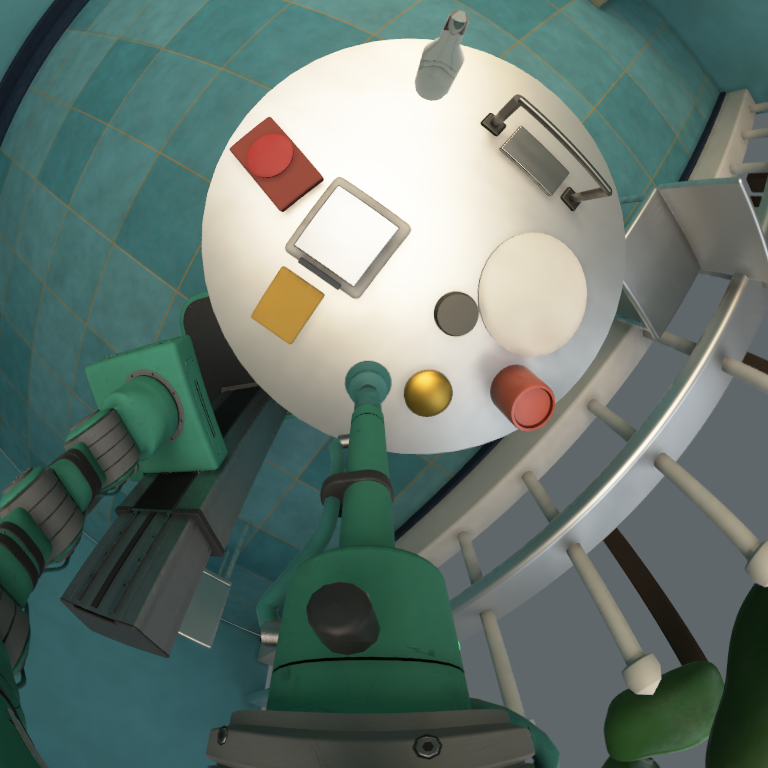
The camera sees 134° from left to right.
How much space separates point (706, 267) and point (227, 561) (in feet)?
10.28

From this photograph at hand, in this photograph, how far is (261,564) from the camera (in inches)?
75.28

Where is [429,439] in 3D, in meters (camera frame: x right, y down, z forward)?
(0.101, 0.123, 0.716)

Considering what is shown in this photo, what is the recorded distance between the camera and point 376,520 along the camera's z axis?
97 mm

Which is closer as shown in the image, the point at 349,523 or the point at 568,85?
the point at 349,523

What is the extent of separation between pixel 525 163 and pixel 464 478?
4.755ft

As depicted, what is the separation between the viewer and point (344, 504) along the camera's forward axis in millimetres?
109

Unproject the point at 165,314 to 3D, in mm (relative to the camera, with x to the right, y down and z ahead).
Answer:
(-1038, -330, 1301)

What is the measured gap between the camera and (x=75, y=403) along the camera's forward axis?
4.710 feet

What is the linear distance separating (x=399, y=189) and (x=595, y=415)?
119.9 cm

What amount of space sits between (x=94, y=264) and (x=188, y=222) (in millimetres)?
653

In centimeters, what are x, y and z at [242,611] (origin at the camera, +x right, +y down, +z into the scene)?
(-121.6, 195.4, 217.2)

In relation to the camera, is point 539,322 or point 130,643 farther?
point 539,322

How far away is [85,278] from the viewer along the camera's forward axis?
118.5 centimetres

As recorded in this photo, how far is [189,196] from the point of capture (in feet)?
3.66

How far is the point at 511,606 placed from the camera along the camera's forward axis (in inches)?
41.28

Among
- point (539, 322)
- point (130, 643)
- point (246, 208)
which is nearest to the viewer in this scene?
point (130, 643)

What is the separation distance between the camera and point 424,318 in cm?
61.9

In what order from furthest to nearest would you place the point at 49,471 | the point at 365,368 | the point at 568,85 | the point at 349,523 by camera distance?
the point at 568,85 > the point at 49,471 > the point at 365,368 > the point at 349,523

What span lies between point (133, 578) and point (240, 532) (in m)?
1.64

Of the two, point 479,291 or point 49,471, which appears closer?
point 49,471

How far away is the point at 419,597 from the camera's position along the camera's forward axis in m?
0.06

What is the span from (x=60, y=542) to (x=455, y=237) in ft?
2.54
